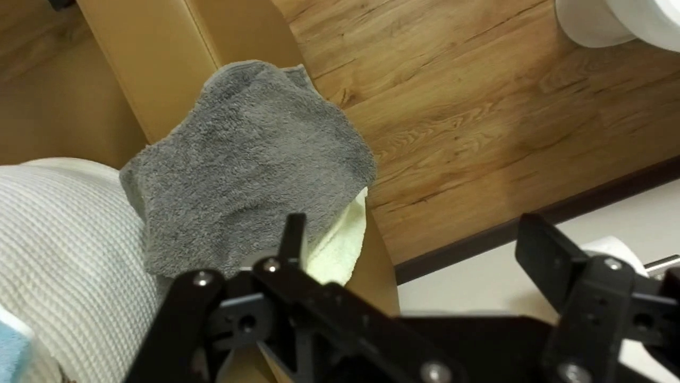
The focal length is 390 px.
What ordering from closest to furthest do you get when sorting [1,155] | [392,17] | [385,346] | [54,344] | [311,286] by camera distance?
[385,346] → [311,286] → [54,344] → [1,155] → [392,17]

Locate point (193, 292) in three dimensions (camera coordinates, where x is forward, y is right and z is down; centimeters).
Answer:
(10.3, -3.9, 2.6)

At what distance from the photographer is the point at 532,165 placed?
3.442 feet

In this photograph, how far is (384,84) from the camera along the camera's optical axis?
1033mm

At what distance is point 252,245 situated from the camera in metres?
0.34

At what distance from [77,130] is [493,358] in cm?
71.7

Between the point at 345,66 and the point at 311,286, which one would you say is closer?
the point at 311,286

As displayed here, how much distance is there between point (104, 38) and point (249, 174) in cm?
19.7

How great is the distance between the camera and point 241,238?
340 millimetres

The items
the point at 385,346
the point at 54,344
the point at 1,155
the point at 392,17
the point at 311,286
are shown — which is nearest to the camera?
the point at 385,346

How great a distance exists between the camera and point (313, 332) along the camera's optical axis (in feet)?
0.30

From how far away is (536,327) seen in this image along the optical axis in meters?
0.09

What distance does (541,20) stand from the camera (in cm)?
96.7

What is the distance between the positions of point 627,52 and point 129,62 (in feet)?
3.63

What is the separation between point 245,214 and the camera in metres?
0.34

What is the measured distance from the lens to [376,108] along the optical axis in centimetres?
104.8

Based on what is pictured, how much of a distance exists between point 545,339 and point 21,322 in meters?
0.41

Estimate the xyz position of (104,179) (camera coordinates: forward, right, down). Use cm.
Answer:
(59.7, -36.3, -2.0)

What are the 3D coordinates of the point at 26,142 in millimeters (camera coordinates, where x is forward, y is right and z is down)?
(647, -522, -82)

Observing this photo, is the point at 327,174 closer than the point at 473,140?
Yes

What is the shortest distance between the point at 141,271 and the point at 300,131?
0.26m

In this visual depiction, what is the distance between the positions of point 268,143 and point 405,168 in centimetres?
74.3

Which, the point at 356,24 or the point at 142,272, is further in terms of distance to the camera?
the point at 356,24
